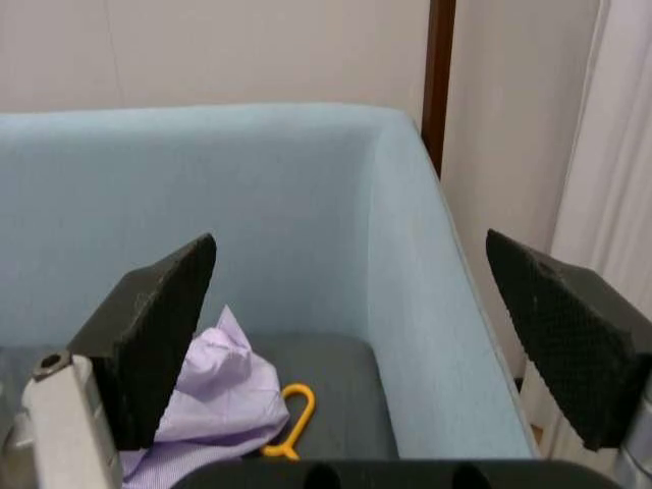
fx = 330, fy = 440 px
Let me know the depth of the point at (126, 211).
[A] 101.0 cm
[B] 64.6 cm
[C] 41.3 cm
C
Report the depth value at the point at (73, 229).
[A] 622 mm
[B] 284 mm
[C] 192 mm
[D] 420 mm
D
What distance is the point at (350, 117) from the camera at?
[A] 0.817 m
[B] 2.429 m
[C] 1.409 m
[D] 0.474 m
D
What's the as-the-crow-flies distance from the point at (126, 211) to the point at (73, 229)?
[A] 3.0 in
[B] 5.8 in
A
